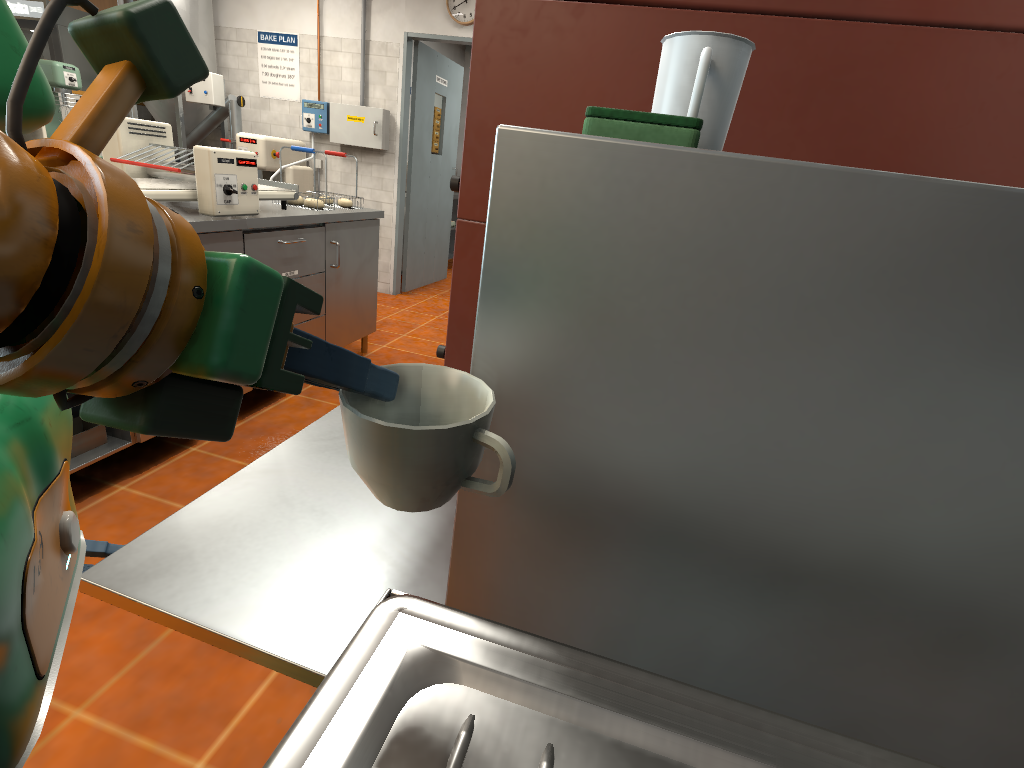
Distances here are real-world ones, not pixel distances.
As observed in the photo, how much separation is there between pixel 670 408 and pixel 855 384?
0.109m

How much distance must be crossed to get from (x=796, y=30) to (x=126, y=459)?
7.699 feet

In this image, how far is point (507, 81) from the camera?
0.886 m

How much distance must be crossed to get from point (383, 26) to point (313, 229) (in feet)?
8.524

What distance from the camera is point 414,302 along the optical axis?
4619 mm

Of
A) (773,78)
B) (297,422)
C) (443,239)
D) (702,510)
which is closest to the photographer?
(702,510)

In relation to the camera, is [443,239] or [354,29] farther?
[443,239]

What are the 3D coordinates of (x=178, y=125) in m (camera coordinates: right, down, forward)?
(-2.663, -2.064, 4.103)

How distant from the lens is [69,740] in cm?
104.3

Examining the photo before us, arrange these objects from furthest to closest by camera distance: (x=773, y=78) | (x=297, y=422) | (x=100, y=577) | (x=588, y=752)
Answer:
1. (x=297, y=422)
2. (x=773, y=78)
3. (x=100, y=577)
4. (x=588, y=752)

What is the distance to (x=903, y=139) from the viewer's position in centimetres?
77.1

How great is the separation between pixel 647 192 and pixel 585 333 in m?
0.095

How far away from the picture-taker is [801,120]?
79.6cm

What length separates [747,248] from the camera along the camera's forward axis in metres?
0.305

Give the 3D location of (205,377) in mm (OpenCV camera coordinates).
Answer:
(-94, -2, 157)

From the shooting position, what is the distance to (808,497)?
1.131 feet

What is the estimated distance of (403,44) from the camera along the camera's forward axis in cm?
402.3

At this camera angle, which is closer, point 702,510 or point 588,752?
point 588,752

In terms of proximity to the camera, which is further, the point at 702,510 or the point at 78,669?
the point at 78,669

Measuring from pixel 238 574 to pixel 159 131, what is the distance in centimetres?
213.6

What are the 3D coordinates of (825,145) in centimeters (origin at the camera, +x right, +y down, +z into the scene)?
(48.7, -37.1, 79.8)

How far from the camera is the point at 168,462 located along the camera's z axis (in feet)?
6.385

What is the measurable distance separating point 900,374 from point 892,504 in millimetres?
89
